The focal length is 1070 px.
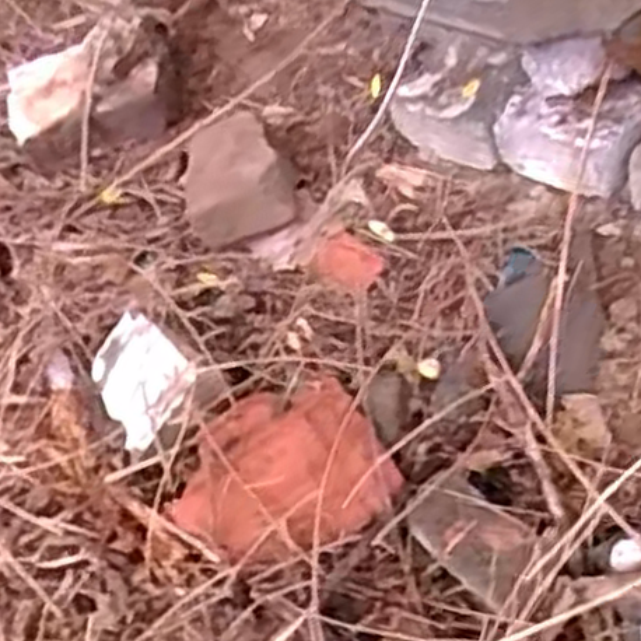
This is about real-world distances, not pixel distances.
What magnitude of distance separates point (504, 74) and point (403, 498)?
0.401 metres

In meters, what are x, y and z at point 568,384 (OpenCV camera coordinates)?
(0.203, 0.052, 0.864)

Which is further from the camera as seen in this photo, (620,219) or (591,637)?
(620,219)

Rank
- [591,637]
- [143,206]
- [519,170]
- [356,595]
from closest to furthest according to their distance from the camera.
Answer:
1. [591,637]
2. [356,595]
3. [519,170]
4. [143,206]

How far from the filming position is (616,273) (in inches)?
34.75

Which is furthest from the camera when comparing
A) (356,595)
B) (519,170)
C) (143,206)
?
(143,206)

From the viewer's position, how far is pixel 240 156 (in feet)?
3.294

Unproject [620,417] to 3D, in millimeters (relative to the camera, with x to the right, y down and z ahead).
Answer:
(234, 76, 822)

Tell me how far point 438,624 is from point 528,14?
1.565 feet

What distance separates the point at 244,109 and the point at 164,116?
0.106 meters

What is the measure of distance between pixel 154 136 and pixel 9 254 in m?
0.189

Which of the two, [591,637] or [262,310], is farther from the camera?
[262,310]

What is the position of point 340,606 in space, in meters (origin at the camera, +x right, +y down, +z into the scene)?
(0.016, 0.222, 0.827)

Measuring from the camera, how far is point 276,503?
2.799ft

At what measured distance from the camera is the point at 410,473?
851 mm

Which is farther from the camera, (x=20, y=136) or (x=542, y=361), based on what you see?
(x=20, y=136)

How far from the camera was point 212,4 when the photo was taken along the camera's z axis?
1.206m

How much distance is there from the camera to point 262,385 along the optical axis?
35.16 inches

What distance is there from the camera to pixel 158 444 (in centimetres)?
90.4

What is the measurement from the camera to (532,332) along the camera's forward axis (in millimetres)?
860

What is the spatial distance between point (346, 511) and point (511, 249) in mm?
270

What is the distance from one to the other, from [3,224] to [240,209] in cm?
28.4

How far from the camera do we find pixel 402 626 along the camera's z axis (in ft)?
2.594
